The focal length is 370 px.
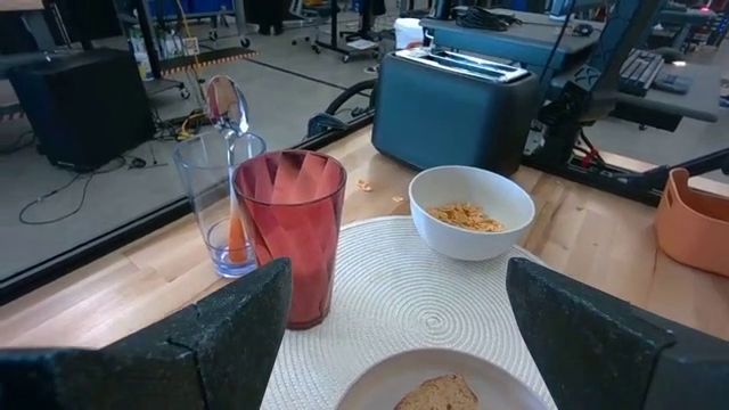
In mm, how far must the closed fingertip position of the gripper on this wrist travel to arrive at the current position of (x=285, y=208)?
168

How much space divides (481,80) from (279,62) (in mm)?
4516

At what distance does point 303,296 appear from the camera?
32.7 cm

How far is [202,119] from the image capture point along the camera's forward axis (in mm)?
2925

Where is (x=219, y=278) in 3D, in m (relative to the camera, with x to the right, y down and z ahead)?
(-0.165, 0.078, 0.408)

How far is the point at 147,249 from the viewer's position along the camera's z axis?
0.439m

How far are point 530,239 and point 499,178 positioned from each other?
0.314 ft

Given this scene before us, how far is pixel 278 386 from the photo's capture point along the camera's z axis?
309mm

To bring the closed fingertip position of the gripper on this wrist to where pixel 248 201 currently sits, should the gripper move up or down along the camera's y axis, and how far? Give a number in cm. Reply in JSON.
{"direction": "up", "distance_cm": 2.4}

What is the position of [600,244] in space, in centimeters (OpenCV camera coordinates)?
(31.5, 4.9, 49.5)

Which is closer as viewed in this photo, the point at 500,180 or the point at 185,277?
the point at 185,277

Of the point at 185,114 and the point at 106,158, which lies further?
the point at 185,114

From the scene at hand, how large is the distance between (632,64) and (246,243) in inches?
45.55

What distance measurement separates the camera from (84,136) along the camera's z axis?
210.6 cm

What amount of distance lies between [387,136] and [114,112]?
2.344 meters

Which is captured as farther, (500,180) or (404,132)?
(404,132)

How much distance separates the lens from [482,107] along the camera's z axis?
1.617ft

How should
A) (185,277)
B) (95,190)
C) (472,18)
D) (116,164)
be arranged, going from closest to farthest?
(185,277), (472,18), (95,190), (116,164)

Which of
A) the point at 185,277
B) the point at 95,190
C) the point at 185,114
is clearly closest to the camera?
the point at 185,277

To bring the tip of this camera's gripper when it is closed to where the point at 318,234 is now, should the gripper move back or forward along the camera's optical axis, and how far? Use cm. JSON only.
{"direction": "forward", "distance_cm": 17.7}

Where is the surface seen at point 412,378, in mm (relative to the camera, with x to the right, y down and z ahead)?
(39, 146, 314)

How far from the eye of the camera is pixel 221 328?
65mm

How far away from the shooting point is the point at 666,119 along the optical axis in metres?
0.835

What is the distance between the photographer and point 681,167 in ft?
1.770

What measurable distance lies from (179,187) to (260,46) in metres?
3.712

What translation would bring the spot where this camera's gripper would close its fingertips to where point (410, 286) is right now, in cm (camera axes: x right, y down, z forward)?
(3.8, 6.8, 30.2)

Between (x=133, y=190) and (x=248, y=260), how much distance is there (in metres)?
2.034
